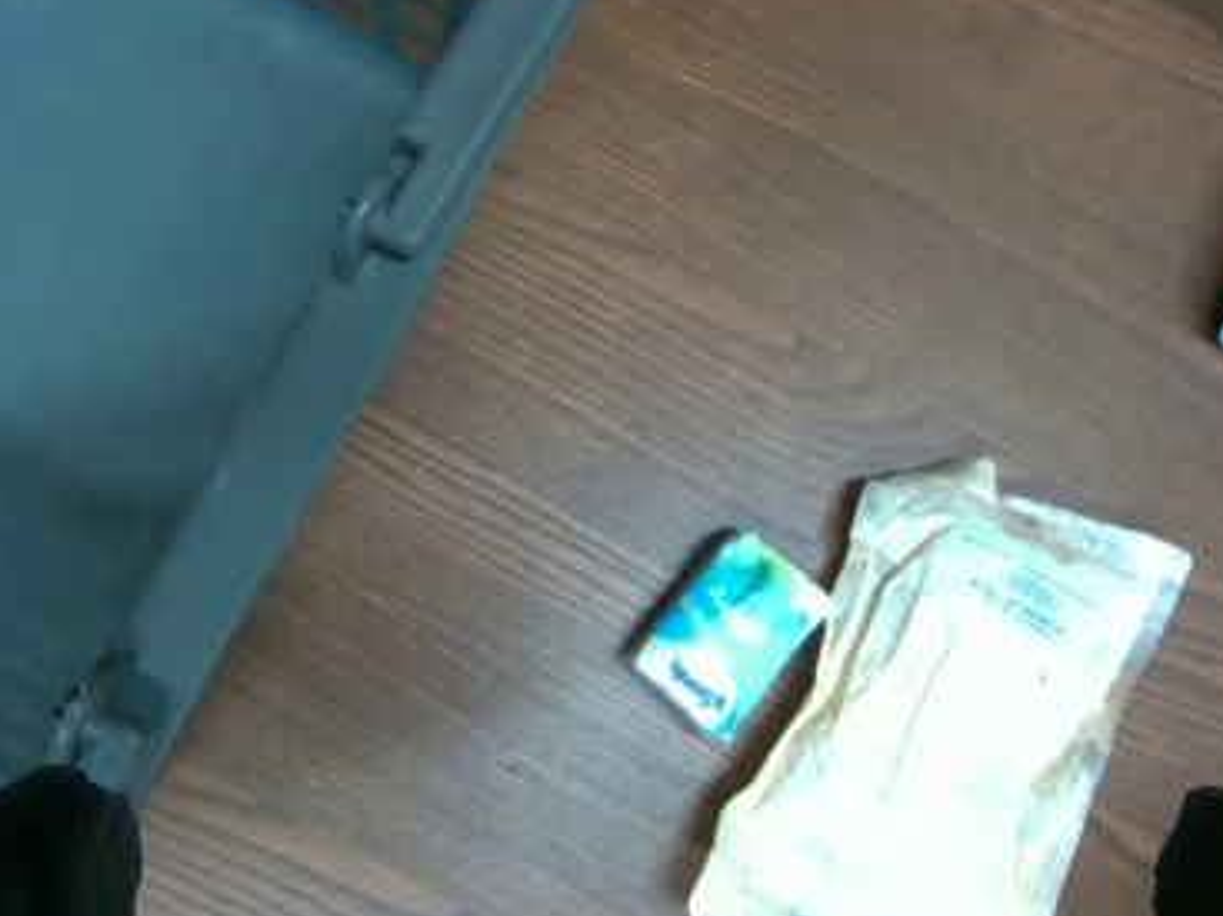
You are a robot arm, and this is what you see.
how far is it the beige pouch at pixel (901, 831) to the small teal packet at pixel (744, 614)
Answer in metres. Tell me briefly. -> About 0.108 m, straight-line.
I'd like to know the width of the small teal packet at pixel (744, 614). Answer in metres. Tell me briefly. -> Maybe 0.050 m.
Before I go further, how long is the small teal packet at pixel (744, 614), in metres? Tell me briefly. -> That's around 0.073 m.
